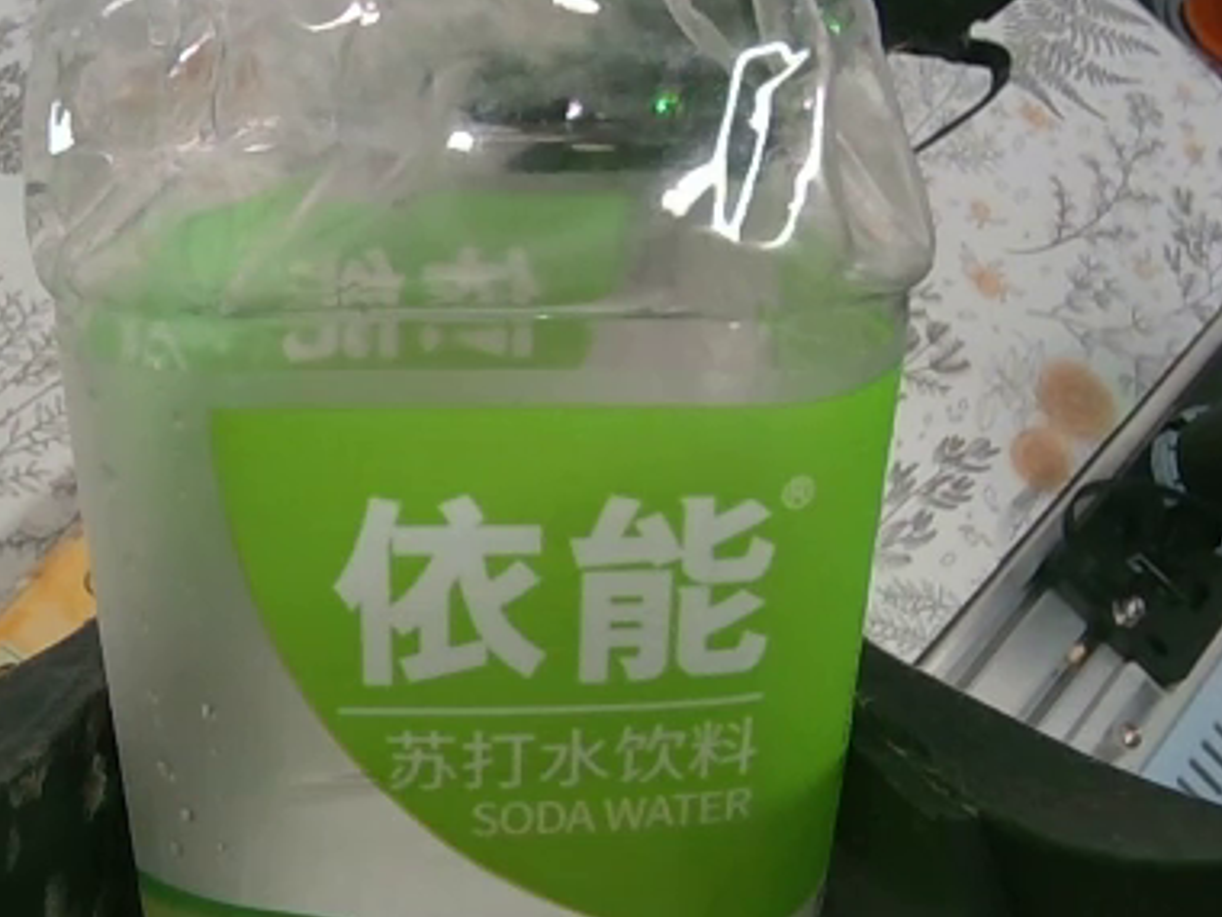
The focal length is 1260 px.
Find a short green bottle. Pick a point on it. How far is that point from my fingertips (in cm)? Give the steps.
Where the fingertips would meet: pixel (480, 570), depth: about 14.9 cm
Short green bottle: pixel (483, 442), depth: about 7.0 cm
Forward = object depth - fingertip depth = 7.0 - 14.9 = -7.9 cm
Right of the fingertips: about 0.0 cm
Down from the fingertips: about -1.7 cm
Straight-line distance = sqrt(forward^2 + right^2 + down^2) = sqrt((-7.9)^2 + 0.0^2 + (-1.7)^2) = 8.1 cm
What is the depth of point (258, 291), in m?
0.069
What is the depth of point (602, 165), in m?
0.070
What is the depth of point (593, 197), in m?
0.070
